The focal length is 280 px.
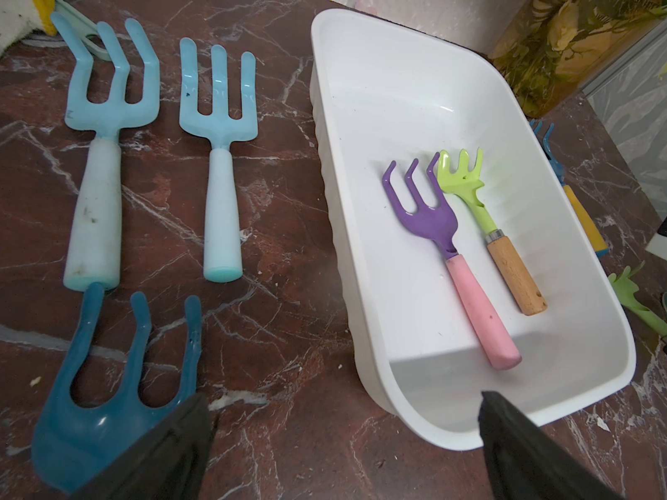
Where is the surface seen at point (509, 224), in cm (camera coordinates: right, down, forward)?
(20.8, -2.8, 32.2)

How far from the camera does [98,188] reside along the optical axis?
0.19 meters

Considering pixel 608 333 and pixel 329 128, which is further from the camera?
pixel 608 333

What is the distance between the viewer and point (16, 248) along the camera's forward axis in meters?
0.18

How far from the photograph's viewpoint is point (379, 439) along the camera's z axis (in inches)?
7.99

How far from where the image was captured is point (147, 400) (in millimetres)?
172

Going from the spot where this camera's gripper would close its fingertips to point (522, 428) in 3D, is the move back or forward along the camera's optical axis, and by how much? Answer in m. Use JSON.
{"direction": "back", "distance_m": 0.023}

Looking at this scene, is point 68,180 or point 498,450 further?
point 68,180

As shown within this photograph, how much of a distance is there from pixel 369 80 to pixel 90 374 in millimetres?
354

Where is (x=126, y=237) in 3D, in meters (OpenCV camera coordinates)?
(-0.146, -0.009, 0.203)

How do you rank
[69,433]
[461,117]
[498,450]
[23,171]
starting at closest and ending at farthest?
[498,450]
[69,433]
[23,171]
[461,117]

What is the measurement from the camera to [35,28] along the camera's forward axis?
22.7cm

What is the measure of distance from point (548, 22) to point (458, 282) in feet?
1.35

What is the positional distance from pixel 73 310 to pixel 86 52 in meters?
0.20

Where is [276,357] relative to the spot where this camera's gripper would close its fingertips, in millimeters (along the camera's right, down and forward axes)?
(-44, 22, 107)

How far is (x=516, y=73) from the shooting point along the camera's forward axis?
44.7 cm

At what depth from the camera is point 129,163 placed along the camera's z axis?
0.735 ft

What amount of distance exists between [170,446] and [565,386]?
261 mm

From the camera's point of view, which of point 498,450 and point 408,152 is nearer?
point 498,450

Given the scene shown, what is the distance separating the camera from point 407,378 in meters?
0.22

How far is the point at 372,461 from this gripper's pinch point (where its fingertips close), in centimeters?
13.6

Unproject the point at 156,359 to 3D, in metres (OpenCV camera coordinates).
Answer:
(-0.111, 0.064, 0.181)

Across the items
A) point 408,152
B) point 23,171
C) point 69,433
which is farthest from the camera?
point 408,152

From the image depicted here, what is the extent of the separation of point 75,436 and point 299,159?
239 mm

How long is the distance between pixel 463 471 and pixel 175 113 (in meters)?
0.37

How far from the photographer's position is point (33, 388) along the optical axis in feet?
0.52

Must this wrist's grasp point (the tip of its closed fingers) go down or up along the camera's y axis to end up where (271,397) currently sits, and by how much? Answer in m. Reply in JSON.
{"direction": "down", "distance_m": 0.044}
